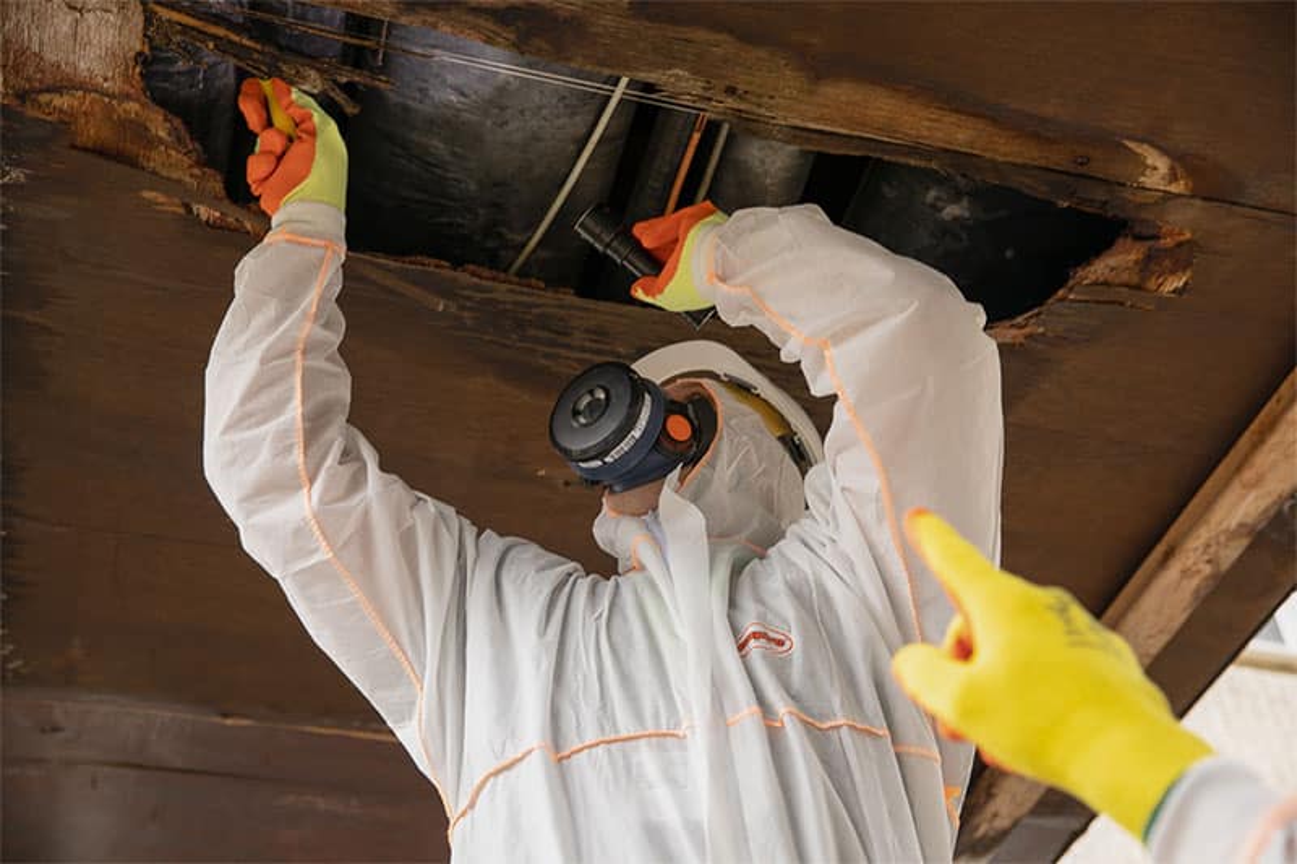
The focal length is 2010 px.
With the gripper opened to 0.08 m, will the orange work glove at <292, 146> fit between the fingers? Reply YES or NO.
NO
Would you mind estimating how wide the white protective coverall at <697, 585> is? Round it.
It measures about 0.7 m.
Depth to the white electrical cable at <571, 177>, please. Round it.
I'd say 2.2 m.
